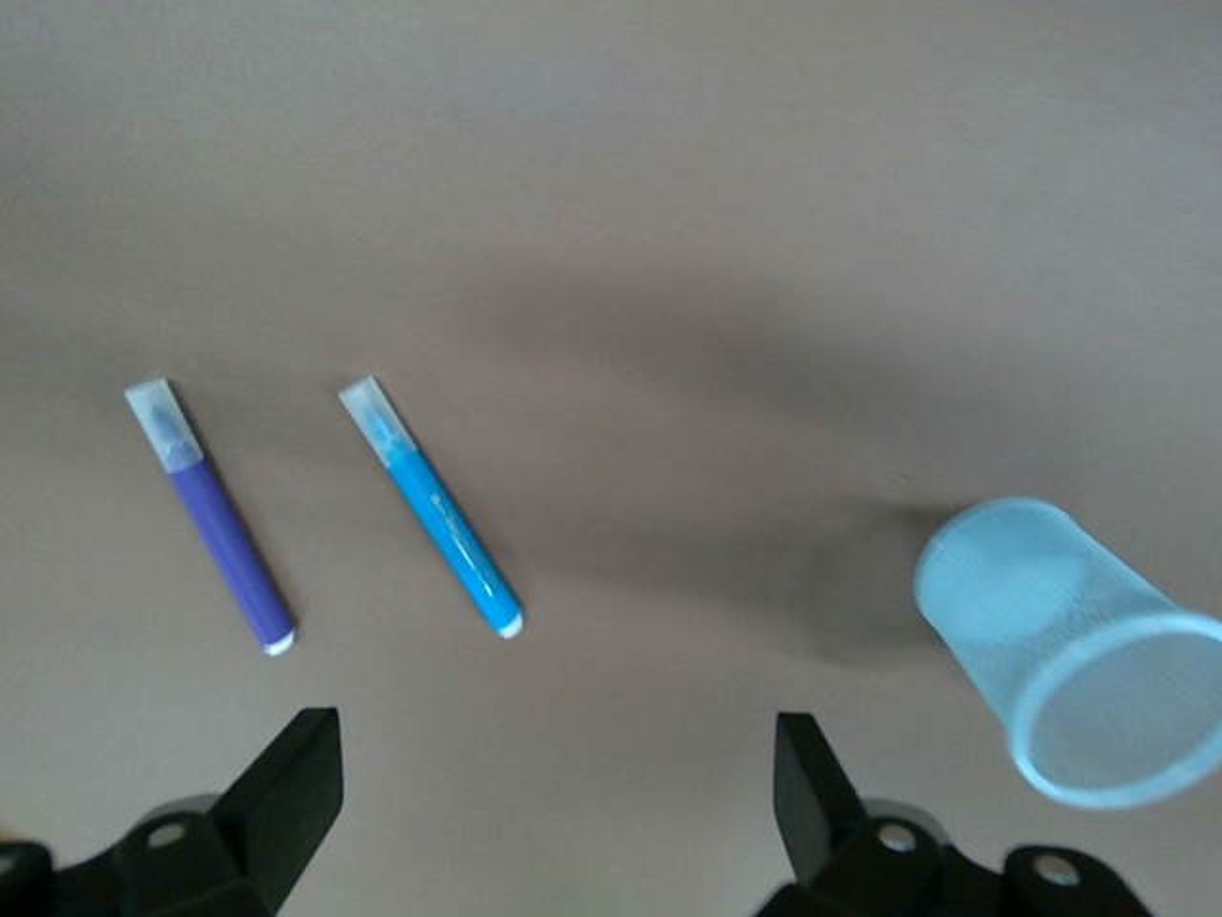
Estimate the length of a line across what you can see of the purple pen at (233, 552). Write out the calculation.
Physical size ≈ 13.2 cm
Edges: (143, 383), (286, 649)
Size in the image = √((286 - 143)² + (649 - 383)²) = 302 px
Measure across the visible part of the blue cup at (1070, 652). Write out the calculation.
Physical size ≈ 7.2 cm
Edges: (989, 703), (1161, 596)
Size in the image = √((1161 - 989)² + (703 - 596)²) = 203 px
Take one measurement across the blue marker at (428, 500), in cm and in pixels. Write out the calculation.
Physical size ≈ 13.4 cm
Edges: (354, 385), (515, 634)
Size in the image = √((515 - 354)² + (634 - 385)²) = 297 px
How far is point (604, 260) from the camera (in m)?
0.287
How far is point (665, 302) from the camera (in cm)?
29.4
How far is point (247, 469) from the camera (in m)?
0.314
